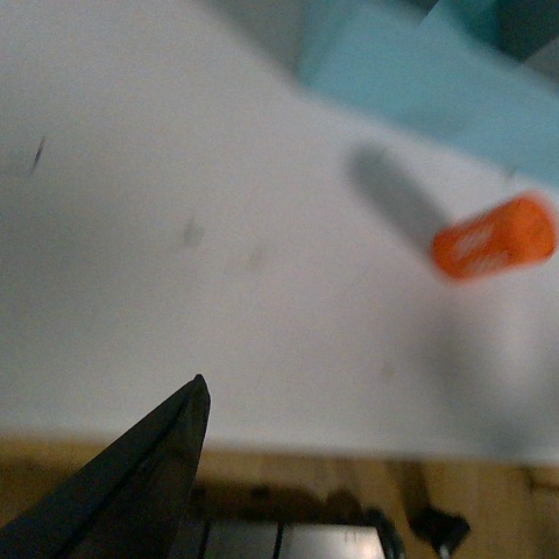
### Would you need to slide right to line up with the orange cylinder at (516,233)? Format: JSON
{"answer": true}

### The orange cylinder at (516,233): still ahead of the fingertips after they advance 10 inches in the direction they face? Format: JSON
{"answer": false}

